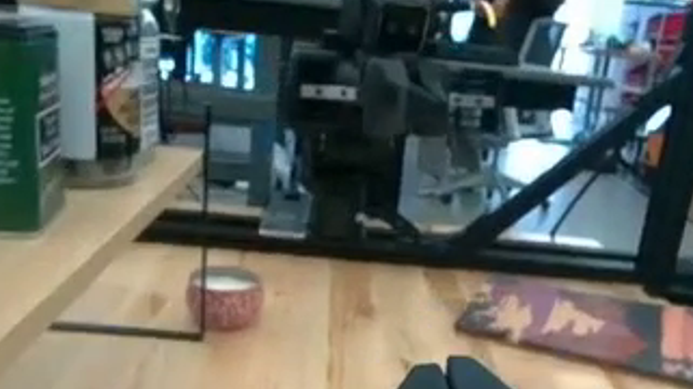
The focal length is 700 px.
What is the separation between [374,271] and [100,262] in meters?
0.464

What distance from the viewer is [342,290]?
0.675 meters

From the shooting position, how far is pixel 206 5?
1183 millimetres

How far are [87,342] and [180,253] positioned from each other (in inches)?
8.52

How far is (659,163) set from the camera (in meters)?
0.760

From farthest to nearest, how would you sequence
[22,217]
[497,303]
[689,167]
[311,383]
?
[689,167] → [497,303] → [311,383] → [22,217]

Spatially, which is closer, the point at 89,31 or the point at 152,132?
the point at 89,31

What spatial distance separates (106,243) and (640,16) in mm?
5000

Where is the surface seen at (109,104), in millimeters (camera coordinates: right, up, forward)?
(-119, 44, 365)

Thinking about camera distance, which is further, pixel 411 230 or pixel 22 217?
pixel 411 230

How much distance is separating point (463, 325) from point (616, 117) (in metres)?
0.309

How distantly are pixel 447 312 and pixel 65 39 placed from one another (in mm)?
417

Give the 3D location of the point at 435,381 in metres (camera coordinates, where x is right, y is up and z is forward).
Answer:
(0.012, -0.026, 0.094)

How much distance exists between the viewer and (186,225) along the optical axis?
2.555ft

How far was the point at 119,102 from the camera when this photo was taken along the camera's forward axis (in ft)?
1.215

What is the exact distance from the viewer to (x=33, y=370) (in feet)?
1.561

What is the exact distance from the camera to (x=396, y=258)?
0.773 m

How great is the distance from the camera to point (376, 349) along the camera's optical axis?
1.809ft

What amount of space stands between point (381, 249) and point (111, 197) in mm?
442

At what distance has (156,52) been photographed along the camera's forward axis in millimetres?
452

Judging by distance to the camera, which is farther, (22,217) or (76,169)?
(76,169)

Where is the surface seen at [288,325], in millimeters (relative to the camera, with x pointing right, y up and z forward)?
(-48, -110, 584)

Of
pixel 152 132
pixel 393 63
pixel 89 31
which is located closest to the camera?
pixel 89 31
